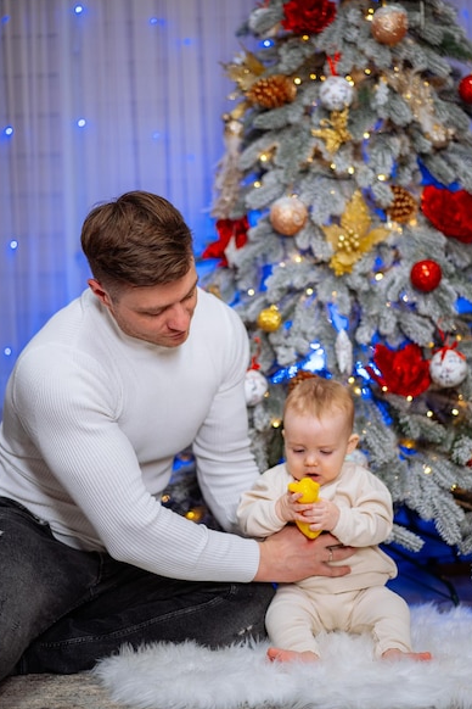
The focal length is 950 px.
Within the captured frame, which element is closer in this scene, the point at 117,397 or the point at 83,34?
the point at 117,397

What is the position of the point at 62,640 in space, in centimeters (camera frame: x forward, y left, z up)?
(214, 39, -65)

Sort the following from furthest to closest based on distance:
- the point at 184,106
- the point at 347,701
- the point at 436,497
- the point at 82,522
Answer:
the point at 184,106, the point at 436,497, the point at 82,522, the point at 347,701

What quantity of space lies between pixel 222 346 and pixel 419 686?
91 centimetres

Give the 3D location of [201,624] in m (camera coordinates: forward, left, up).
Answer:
(2.23, 0.08, -0.64)

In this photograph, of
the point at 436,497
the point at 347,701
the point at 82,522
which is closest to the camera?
the point at 347,701

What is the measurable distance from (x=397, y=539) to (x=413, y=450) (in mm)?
350

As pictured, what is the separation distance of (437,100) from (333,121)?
12.9 inches

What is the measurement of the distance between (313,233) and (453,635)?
1.29 meters

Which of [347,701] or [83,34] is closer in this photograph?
[347,701]

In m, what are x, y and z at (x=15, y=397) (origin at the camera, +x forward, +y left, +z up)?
(2.09, 0.49, -0.10)

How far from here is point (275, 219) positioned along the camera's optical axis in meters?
2.92

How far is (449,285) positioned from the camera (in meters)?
2.89

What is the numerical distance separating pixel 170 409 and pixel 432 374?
39.1 inches

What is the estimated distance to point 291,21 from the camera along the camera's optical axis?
2946mm

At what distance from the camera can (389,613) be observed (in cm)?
214

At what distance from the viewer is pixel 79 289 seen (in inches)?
156

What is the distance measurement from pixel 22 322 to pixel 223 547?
218 centimetres

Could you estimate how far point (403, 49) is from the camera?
2913 millimetres

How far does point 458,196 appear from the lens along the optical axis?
114 inches

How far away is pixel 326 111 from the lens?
2.96m

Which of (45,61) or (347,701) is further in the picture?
(45,61)

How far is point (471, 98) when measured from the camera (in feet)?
9.72
